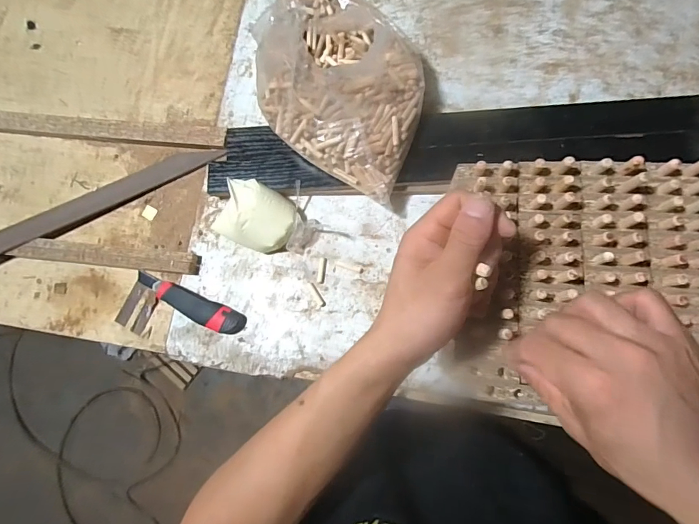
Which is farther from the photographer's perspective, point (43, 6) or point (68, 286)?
point (43, 6)

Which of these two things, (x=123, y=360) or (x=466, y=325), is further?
(x=123, y=360)

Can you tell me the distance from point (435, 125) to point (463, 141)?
4.9 cm

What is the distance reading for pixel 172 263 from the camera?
0.627m

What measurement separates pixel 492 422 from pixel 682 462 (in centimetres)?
27.4

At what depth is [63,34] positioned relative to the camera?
0.732 meters

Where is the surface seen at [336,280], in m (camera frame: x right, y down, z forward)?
(-0.019, 0.029, 0.616)

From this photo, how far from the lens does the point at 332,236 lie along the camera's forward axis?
2.057 feet

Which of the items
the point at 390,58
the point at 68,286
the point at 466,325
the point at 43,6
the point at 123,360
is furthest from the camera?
the point at 123,360

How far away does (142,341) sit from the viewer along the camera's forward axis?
24.81 inches

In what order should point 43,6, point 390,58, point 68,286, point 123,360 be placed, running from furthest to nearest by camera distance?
point 123,360
point 43,6
point 68,286
point 390,58

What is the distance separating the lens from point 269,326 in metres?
0.616

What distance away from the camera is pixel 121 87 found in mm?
709

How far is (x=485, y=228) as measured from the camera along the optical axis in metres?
0.257

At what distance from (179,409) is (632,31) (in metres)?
1.577

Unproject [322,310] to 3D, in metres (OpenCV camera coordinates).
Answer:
(-0.040, 0.072, 0.609)

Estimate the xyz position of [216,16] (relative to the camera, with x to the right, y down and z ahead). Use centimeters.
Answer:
(-22.8, -42.2, 70.5)

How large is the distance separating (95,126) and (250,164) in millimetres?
280

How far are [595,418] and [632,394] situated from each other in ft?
0.085

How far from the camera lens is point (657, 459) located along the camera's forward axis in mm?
208

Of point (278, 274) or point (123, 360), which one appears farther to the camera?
point (123, 360)

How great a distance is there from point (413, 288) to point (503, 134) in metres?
0.409

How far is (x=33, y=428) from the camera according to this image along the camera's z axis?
152.4cm
